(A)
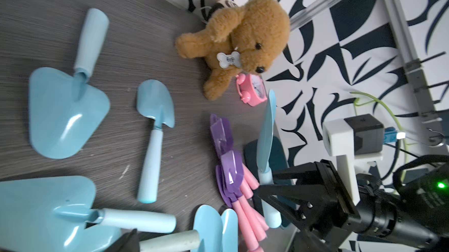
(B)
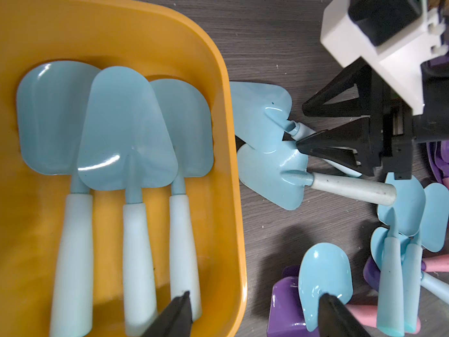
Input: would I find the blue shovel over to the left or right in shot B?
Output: Left.
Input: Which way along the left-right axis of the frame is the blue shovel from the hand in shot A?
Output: Left.
